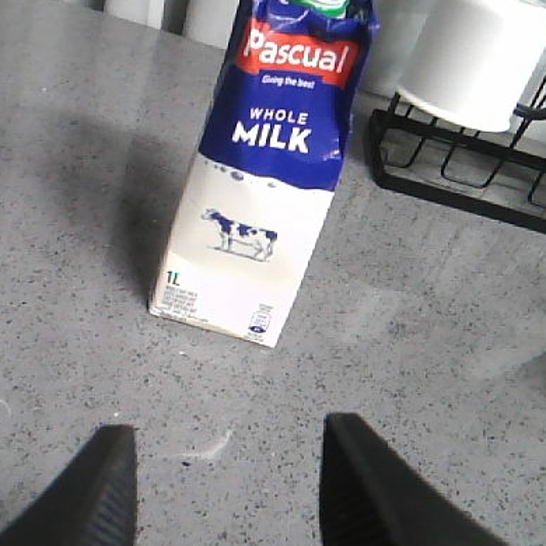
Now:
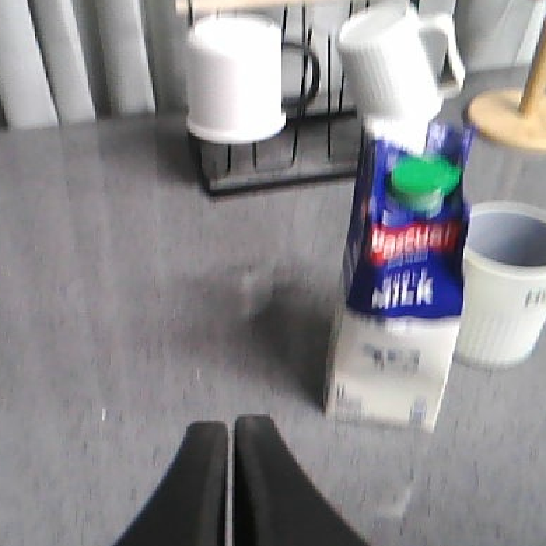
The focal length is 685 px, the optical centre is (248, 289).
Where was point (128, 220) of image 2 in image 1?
hidden
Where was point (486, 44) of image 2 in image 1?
out of view
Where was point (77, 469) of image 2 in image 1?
[127, 396]
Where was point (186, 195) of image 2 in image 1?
[353, 168]
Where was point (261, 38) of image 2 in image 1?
[538, 10]
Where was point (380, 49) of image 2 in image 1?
out of view
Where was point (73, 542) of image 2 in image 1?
hidden
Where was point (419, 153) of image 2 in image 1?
out of view
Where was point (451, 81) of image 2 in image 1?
out of view
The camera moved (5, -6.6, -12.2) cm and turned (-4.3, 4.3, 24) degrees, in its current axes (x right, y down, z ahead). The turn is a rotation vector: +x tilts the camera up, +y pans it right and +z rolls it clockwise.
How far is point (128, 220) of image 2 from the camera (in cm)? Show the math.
Same point in image 1: hidden, so can't triangulate
Depth by eye ≈ 65.1 cm
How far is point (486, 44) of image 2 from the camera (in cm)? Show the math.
Same point in image 1: out of view, so can't triangulate
Depth by eye ≈ 88.5 cm
